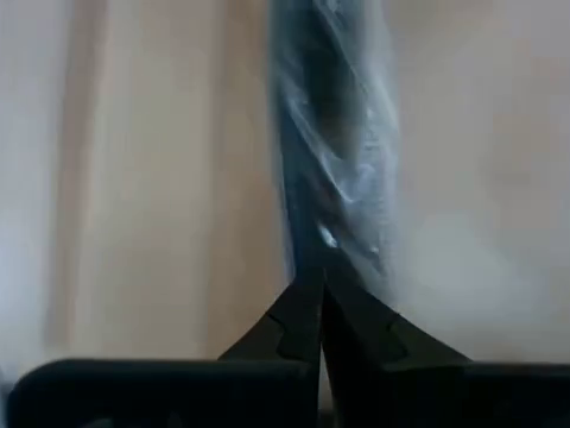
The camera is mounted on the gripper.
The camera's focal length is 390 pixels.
How far does the spot at column 318, row 92 lie from the point of view of this shot?
roughly 12.4 cm

What depth would a depth sensor at the camera report for the spot at column 304, row 38?
roughly 12.7 cm

What is the distance between the spot at column 182, row 192 and the spot at column 304, row 38, measured point to point?
roughly 6.4 cm

Where along the depth axis is the spot at column 8, row 240, counting from the camera?
roughly 12.3 cm

